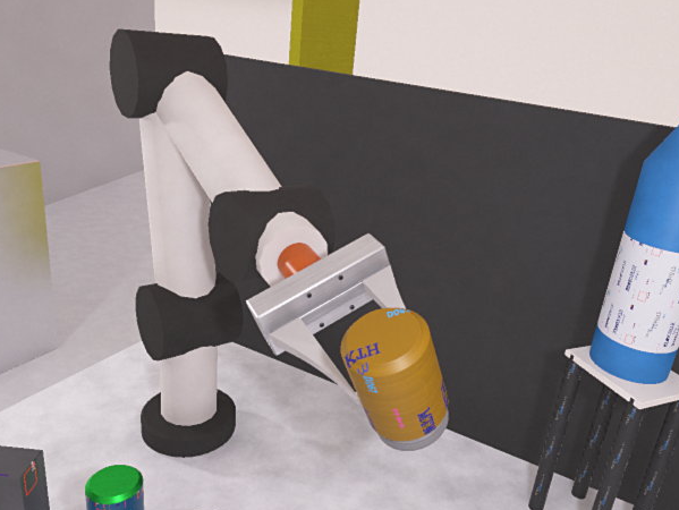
camera to the point at (231,408) distance pls
Give it in metres.
0.879 meters
From this vantage point, how far off is the bottle located at (667,245)? Give it in metres.
0.595 meters
Work out how far the jar located at (397,377) is from the camera's viewpoint. Give it in metres.
0.419 meters
